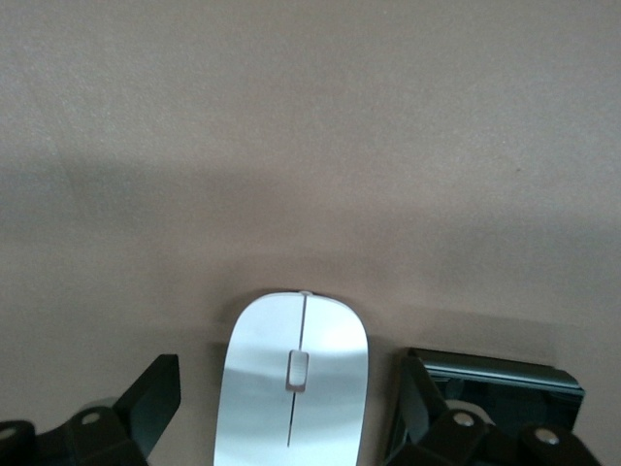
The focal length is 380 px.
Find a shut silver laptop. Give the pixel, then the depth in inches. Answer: Not in view.
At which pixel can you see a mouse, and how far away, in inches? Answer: 291,380, 6 inches
